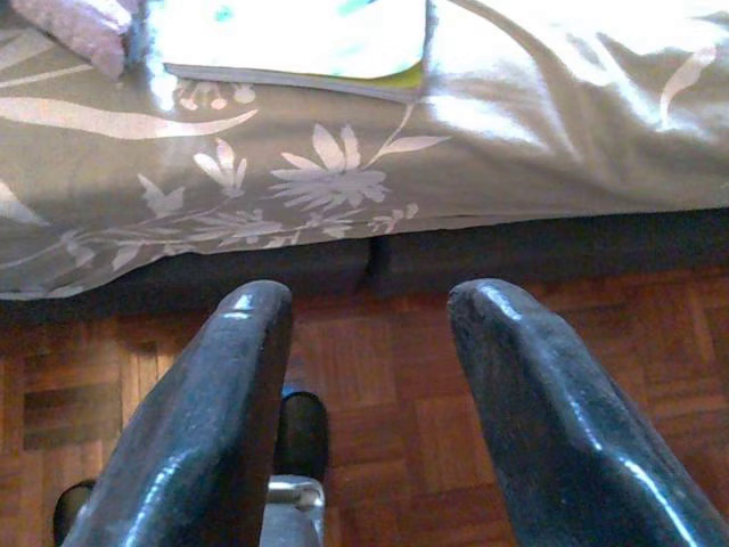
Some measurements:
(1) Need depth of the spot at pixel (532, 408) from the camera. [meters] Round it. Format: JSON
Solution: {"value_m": 0.07}
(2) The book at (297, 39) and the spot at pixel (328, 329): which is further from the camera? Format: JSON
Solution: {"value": "spot at pixel (328, 329)"}
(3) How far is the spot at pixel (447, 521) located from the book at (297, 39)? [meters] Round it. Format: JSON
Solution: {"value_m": 0.68}
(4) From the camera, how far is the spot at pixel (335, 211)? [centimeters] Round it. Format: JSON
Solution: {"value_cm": 37}
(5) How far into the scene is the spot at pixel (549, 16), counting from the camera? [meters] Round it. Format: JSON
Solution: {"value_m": 0.30}
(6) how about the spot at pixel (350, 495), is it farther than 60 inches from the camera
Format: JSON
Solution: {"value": false}
